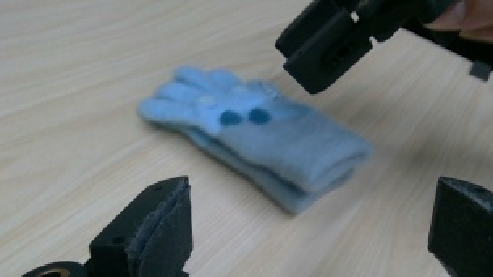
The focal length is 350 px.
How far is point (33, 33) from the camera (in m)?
0.251
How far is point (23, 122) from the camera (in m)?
0.193
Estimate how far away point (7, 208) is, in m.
0.158
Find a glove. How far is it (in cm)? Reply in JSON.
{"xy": [262, 132], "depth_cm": 20.0}
